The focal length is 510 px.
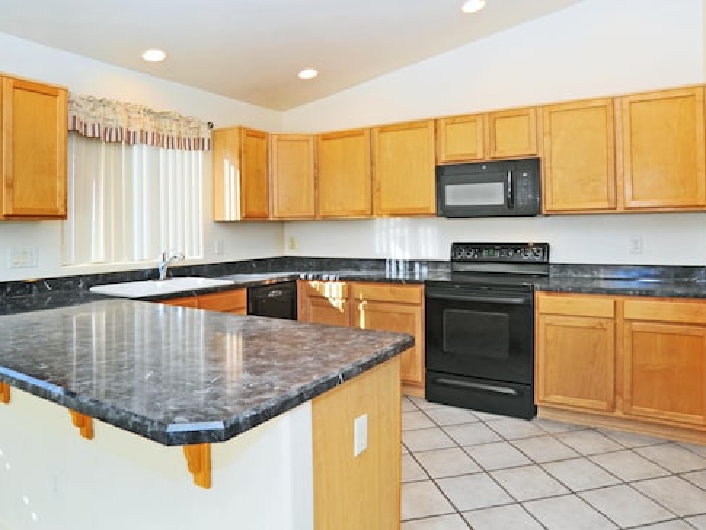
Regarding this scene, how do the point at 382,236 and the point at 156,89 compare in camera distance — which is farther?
the point at 382,236

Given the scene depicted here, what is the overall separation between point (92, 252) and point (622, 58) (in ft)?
12.6

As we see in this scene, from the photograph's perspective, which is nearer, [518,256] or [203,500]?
[203,500]

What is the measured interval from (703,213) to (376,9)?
8.18 feet

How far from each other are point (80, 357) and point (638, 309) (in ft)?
9.50

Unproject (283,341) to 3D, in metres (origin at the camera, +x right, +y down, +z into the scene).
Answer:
(-0.22, 0.24, 1.62)

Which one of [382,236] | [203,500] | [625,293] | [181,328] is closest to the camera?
[203,500]

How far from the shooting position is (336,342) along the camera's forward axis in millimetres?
1588

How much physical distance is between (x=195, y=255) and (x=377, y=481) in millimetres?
3005

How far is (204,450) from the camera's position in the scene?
1239 millimetres

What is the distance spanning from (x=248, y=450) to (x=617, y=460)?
2356mm

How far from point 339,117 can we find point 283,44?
50.2 inches

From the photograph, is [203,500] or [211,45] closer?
[203,500]

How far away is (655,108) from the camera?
124 inches

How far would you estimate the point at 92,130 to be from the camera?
3290 millimetres

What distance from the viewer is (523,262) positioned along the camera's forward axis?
12.7ft

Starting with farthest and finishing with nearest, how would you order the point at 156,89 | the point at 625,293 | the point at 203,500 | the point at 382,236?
the point at 382,236 > the point at 156,89 > the point at 625,293 > the point at 203,500

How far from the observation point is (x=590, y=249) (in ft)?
12.1

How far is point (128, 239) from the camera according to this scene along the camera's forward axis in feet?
11.9

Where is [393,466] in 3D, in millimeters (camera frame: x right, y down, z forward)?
(128, 637, 1616)

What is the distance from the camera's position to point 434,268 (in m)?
4.30

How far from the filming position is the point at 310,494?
48.1 inches

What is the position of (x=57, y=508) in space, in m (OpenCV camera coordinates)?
(-1.08, 0.89, 1.86)
